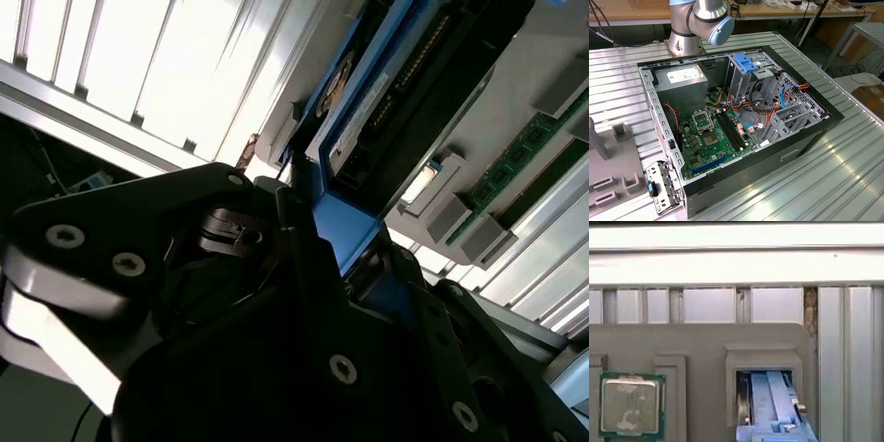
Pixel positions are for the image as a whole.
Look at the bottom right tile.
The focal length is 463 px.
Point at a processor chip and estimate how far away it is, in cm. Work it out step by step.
Location: (629, 405)
Edges: (599, 405), (663, 406)
Span in pixels = √((663 − 599)² + (406 − 405)²) = 64 px
True span ≈ 3.6 cm
Distance = focal length × true span / span in pixels = 463 × 3.6 / 64 = 26.0 cm
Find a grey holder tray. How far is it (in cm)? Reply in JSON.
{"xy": [705, 351], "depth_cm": 26.5}
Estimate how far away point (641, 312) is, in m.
0.27
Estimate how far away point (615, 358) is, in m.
0.26
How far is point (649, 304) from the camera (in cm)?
27.2
